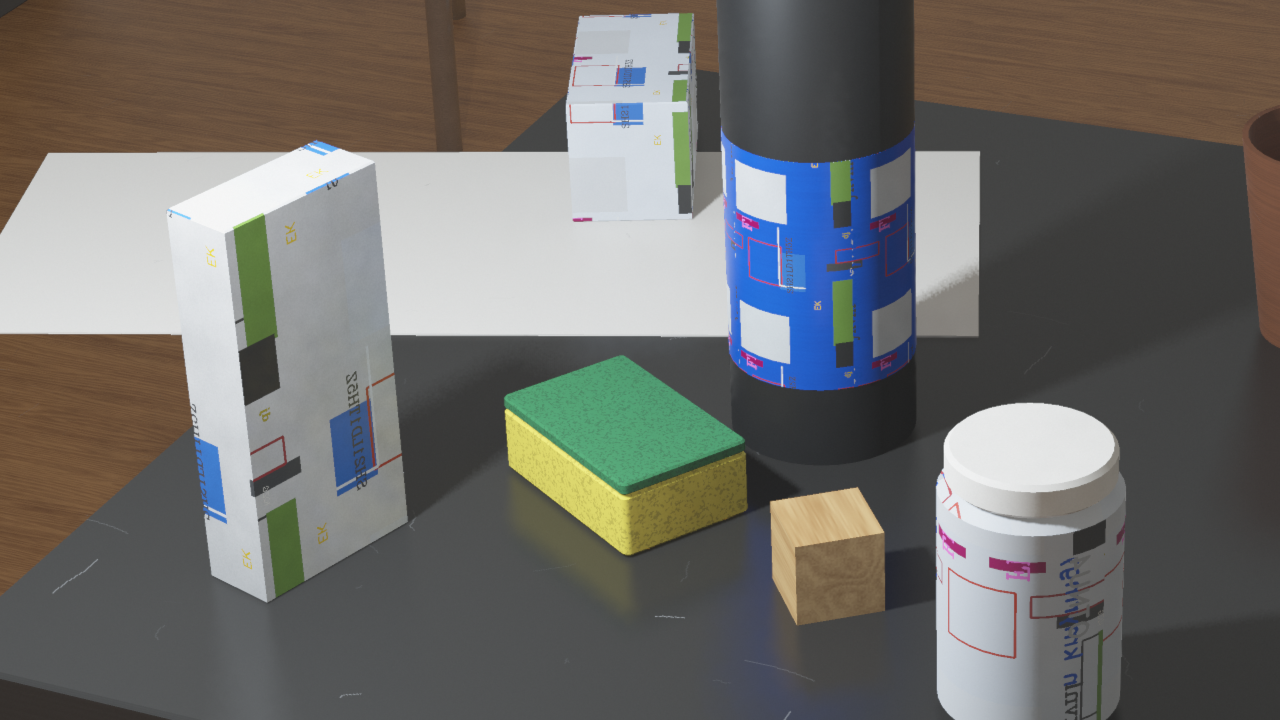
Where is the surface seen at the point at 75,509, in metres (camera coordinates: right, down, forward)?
(-0.499, 0.132, 2.934)

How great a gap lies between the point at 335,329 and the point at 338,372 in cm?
2.1

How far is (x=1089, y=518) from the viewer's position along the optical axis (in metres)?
1.29

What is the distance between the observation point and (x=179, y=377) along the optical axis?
10.310 ft

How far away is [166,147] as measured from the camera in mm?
3608

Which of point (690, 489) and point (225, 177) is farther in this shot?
point (225, 177)

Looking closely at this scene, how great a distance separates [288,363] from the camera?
142.4cm

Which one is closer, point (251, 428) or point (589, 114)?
point (251, 428)

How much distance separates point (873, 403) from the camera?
1534mm

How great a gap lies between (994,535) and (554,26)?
2620mm

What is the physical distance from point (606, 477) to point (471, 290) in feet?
0.89

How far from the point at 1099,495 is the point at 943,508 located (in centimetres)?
6.2

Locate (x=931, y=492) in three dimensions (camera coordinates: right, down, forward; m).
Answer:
(0.133, 0.061, 1.517)

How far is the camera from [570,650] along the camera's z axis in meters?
1.42

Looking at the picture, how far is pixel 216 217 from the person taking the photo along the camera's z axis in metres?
1.38

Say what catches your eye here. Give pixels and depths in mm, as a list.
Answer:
- box (289, 367): 1425 mm
- sponge (626, 454): 1483 mm

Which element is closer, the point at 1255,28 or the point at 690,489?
the point at 690,489

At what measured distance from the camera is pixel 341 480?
1.47 meters
